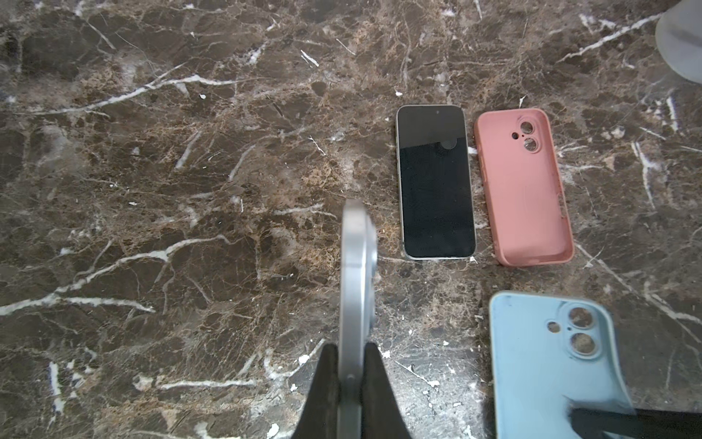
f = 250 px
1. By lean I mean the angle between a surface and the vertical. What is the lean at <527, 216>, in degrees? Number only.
89
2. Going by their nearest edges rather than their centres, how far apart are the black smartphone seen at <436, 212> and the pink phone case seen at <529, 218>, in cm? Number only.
1.0
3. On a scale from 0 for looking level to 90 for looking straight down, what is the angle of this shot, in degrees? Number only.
80
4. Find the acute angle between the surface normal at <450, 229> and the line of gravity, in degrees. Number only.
1
